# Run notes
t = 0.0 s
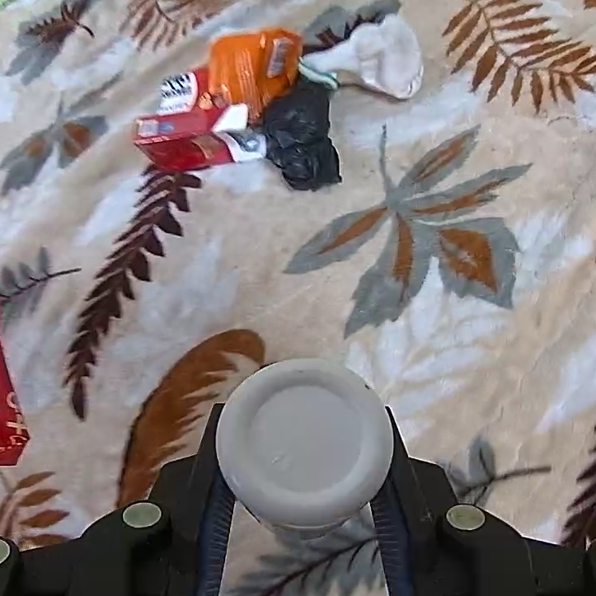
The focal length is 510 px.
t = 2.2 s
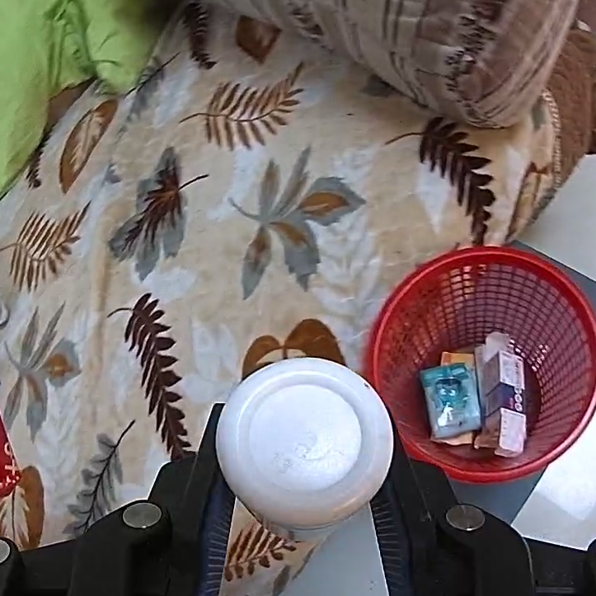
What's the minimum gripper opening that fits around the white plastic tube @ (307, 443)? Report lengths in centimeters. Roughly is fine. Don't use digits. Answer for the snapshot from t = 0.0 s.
three centimetres
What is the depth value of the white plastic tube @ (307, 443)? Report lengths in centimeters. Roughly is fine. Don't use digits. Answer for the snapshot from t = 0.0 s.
eight centimetres
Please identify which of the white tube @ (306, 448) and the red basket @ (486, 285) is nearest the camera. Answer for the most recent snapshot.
the white tube
